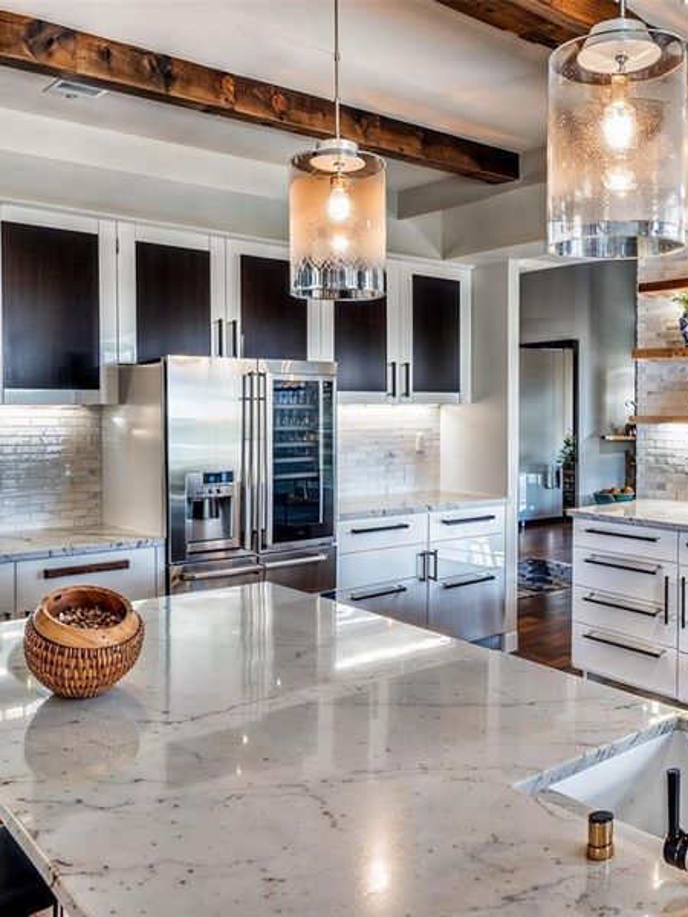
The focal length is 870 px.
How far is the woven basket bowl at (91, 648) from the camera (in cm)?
170.8
